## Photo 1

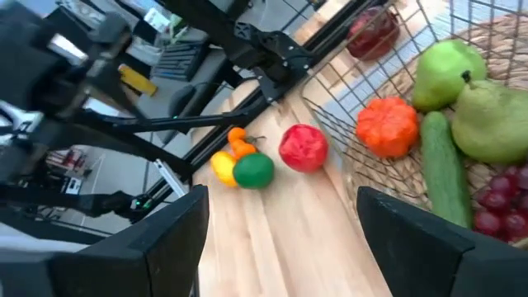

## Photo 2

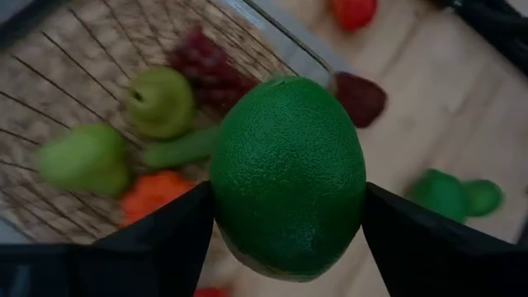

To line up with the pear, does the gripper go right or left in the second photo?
left

